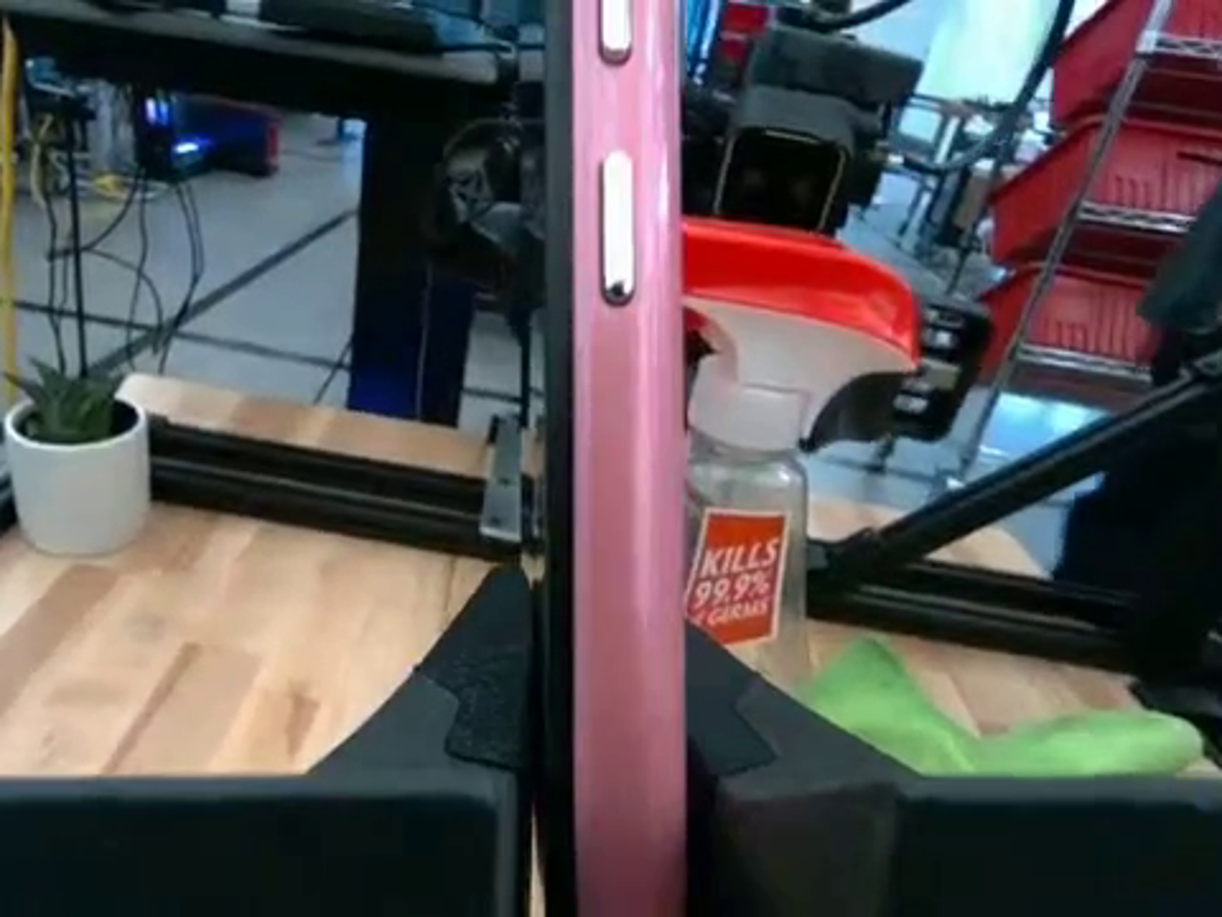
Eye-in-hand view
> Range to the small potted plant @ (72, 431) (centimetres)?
46.9 cm
